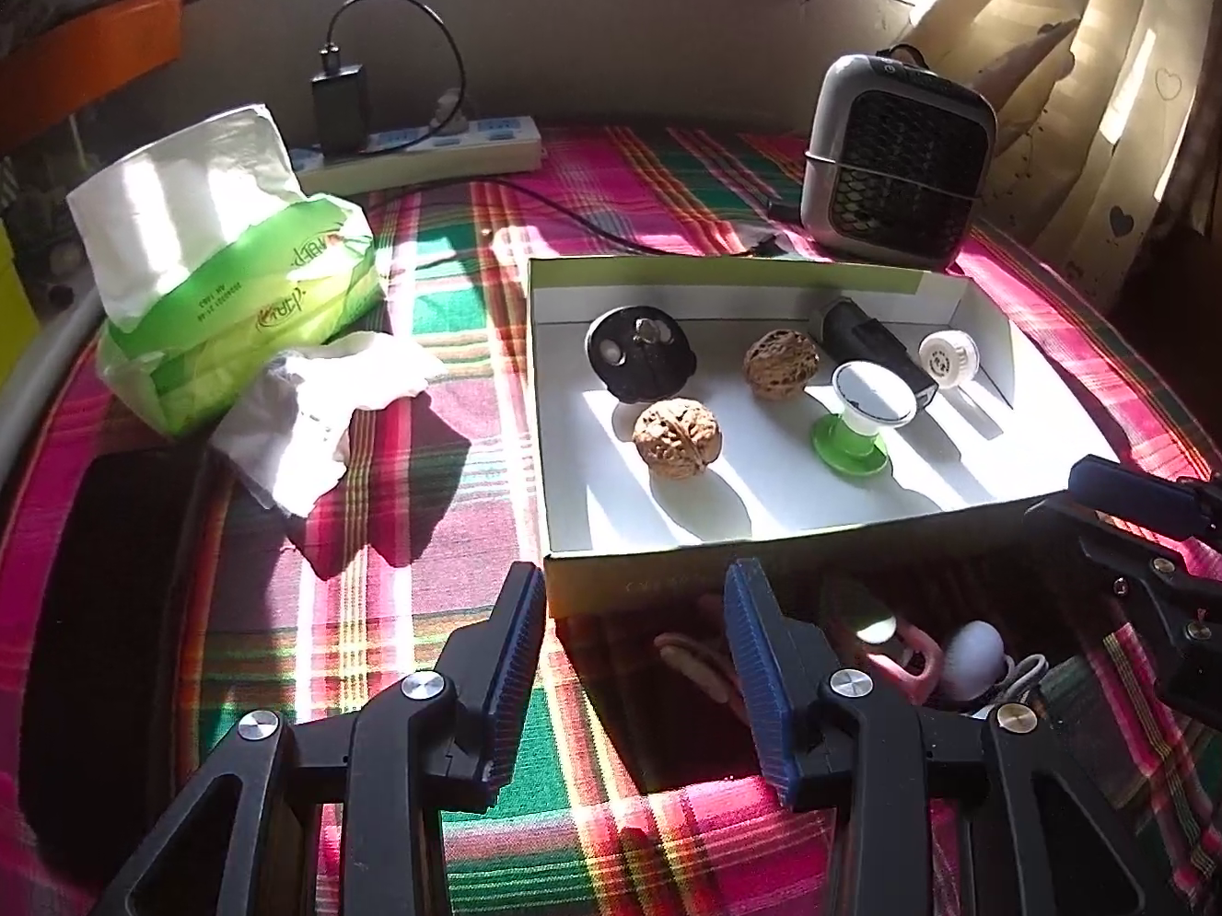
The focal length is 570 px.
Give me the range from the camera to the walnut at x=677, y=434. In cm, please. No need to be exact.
18 cm
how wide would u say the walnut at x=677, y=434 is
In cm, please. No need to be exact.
3 cm
